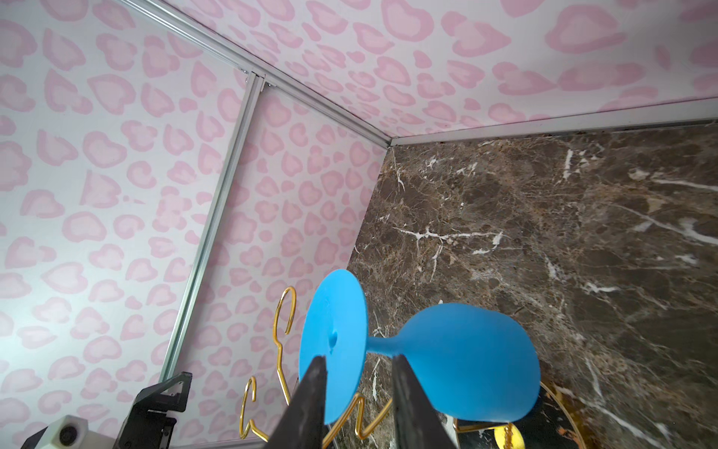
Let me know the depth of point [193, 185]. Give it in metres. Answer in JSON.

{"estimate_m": 0.630}

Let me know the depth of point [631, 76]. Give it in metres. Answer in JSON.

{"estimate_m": 0.274}

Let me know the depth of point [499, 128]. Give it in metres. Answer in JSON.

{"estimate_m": 0.455}

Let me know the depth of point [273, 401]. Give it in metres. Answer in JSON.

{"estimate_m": 0.858}

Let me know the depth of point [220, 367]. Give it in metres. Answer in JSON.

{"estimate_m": 0.758}

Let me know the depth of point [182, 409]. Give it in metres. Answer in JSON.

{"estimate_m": 0.383}

